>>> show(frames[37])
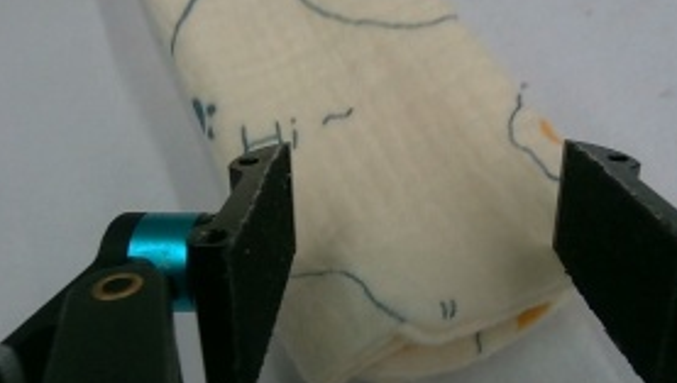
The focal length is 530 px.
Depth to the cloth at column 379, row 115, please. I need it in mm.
113 mm.
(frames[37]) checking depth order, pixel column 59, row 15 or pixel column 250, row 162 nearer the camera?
Pixel column 250, row 162.
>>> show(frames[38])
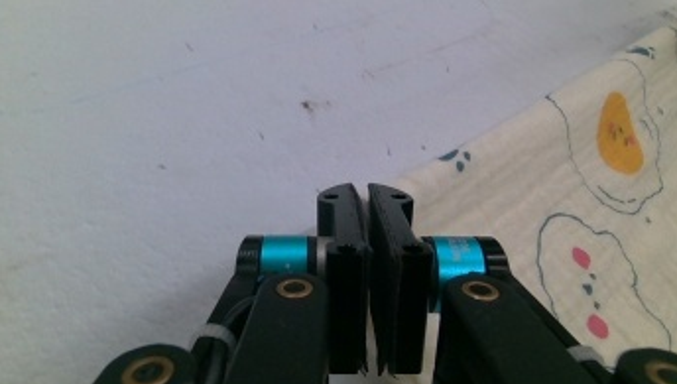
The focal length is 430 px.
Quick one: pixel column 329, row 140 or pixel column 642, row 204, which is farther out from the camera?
Pixel column 642, row 204.
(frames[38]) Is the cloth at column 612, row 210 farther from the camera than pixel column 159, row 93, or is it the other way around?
The cloth at column 612, row 210.
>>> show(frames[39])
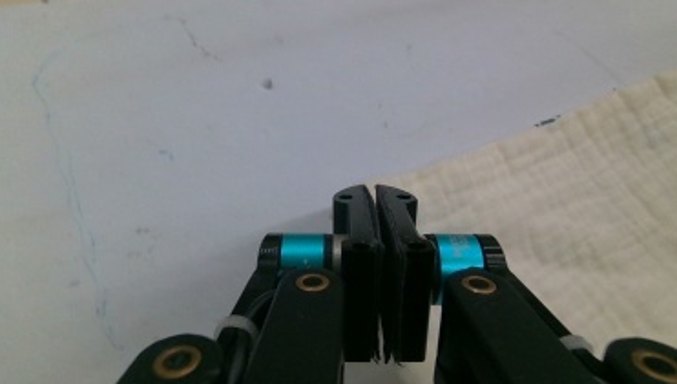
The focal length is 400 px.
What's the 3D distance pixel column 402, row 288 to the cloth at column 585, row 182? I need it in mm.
154 mm.
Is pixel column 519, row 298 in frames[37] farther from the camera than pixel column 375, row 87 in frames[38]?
No.
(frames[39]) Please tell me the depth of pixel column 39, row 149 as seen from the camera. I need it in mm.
154 mm.
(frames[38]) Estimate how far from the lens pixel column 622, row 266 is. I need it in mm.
178 mm.
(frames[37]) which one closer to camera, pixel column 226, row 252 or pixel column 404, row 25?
Pixel column 226, row 252.
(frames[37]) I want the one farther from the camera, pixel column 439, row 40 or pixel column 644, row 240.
Pixel column 439, row 40.
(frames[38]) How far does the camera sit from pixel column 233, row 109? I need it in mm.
170 mm.
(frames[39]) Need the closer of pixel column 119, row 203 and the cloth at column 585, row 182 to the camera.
Pixel column 119, row 203.
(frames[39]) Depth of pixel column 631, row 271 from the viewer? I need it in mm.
166 mm.
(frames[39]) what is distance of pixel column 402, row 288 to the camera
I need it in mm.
79 mm.
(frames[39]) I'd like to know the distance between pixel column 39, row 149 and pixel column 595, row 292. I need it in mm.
229 mm.
